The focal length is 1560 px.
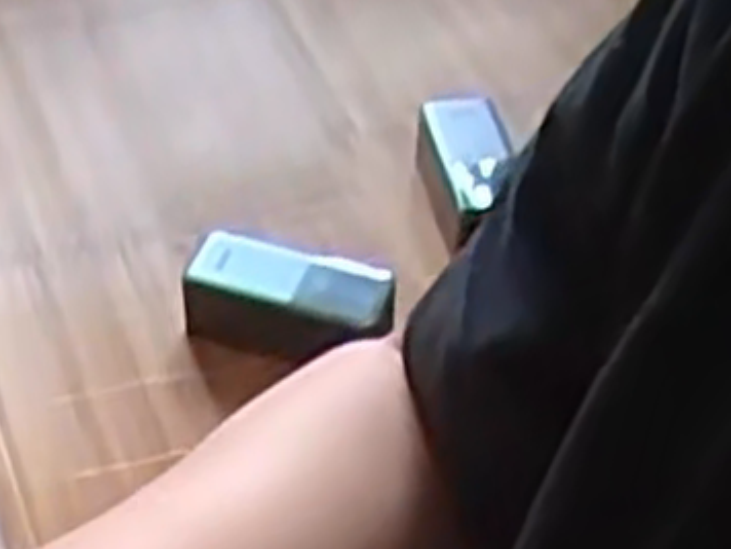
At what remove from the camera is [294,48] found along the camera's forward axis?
128.8 cm

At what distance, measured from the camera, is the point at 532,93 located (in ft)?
4.479

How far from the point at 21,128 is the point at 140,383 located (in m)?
0.268

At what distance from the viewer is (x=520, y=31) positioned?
1.363 meters

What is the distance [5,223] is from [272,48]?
316mm

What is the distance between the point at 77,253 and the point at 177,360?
117 mm

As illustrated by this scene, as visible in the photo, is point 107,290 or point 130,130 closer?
point 107,290

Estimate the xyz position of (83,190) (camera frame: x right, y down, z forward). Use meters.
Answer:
(-0.200, -0.060, 1.102)

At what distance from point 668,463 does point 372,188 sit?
850 millimetres

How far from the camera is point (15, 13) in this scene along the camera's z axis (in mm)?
1237

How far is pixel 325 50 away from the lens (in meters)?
1.289

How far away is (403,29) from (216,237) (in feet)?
1.304

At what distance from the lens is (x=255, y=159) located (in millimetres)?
1213

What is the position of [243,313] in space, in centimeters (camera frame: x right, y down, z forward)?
(-7.8, 2.5, 99.0)

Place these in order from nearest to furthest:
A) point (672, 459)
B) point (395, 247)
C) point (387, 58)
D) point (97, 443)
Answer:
1. point (672, 459)
2. point (97, 443)
3. point (395, 247)
4. point (387, 58)

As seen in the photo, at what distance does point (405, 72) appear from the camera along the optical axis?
4.303 ft

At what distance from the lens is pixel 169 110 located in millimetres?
1195

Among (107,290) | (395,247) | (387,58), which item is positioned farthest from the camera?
(387,58)

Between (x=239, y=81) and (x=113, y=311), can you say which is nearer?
(x=113, y=311)

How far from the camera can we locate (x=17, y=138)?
1125 mm

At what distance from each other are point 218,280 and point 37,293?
0.126 metres

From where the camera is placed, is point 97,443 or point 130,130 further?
point 130,130

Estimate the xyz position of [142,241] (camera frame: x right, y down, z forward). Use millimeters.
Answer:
(-153, -23, 1069)
